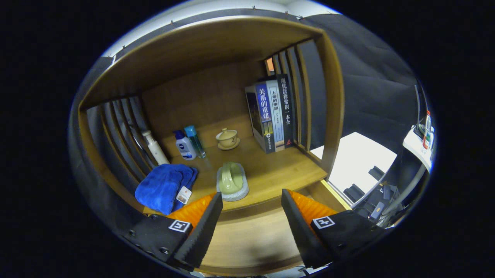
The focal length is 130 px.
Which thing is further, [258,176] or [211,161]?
[211,161]

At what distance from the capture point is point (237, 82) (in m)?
0.454

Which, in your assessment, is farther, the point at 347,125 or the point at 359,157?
the point at 347,125

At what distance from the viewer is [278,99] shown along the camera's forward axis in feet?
1.100

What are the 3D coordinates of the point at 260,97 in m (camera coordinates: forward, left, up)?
(0.326, -0.026, 0.149)

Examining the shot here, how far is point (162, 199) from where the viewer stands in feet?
0.685

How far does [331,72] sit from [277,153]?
1.054ft

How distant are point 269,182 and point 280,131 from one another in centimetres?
18.3

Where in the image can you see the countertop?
(278, 173)

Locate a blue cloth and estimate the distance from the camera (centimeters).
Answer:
(164, 187), 23.4 centimeters

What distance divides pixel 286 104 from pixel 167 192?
41.8 cm

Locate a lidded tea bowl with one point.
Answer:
(227,138)

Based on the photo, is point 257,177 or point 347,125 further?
point 347,125

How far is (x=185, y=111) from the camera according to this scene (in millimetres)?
450

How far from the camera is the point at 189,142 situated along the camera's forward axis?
43.8cm

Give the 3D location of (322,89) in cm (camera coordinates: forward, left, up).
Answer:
(82.3, -59.0, 50.8)

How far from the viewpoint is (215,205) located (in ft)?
0.376

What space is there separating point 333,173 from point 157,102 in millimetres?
801

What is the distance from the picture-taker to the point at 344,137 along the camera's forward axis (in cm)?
66.9

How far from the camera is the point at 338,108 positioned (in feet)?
0.622
